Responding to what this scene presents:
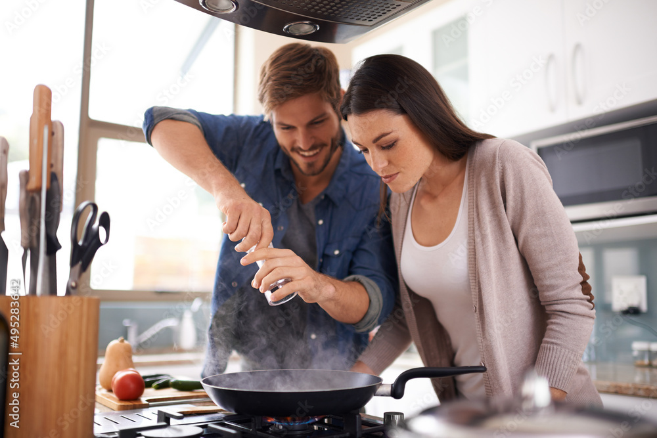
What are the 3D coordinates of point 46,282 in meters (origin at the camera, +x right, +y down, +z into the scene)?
(-0.35, 0.08, 0.66)

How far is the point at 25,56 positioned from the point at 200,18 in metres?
1.14

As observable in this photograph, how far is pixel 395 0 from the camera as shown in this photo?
3.16ft

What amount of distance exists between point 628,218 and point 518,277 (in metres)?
1.18

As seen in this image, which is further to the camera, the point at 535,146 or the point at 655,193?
the point at 535,146

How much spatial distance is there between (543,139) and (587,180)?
266mm

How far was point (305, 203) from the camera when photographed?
4.68 feet

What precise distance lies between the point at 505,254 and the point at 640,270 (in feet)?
4.80

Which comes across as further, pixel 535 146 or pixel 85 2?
pixel 85 2

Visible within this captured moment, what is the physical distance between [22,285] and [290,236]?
72cm

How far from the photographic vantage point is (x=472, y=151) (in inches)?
45.6

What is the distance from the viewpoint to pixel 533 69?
2223 millimetres

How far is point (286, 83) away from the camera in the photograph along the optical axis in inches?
49.8

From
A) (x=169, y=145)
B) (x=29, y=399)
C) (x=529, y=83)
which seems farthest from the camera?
(x=529, y=83)

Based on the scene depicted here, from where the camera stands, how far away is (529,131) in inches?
89.0

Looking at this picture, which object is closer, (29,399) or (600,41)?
(29,399)

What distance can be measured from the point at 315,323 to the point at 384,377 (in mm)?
1336

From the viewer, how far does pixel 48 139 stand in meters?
0.67

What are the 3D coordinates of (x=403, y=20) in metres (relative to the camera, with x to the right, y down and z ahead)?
(0.40, -1.07, 2.86)

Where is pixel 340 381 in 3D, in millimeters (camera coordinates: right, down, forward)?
(23, 309, 1004)

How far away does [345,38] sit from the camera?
1120 mm

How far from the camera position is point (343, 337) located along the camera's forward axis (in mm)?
1350

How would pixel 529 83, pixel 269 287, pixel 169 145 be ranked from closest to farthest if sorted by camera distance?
pixel 269 287, pixel 169 145, pixel 529 83
